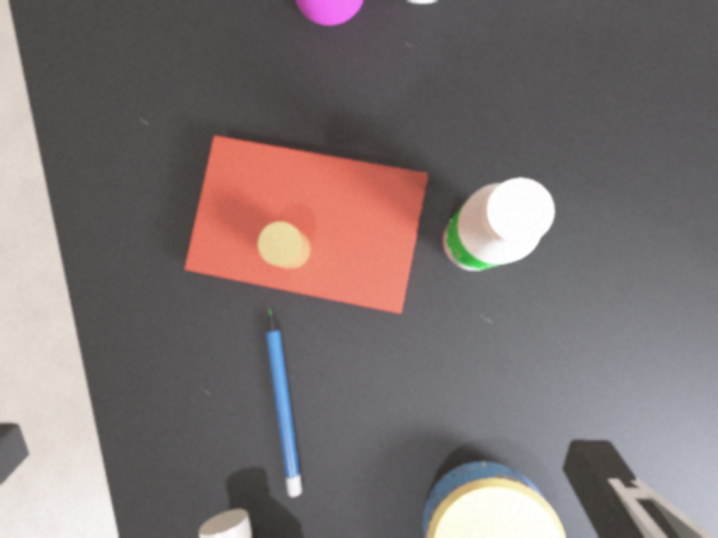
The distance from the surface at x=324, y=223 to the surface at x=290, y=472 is 0.175 metres.
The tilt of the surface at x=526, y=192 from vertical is 90°.
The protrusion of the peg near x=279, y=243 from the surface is 0.030 metres.
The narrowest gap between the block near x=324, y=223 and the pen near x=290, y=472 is 0.016 metres.
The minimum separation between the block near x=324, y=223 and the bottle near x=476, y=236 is 0.020 metres.
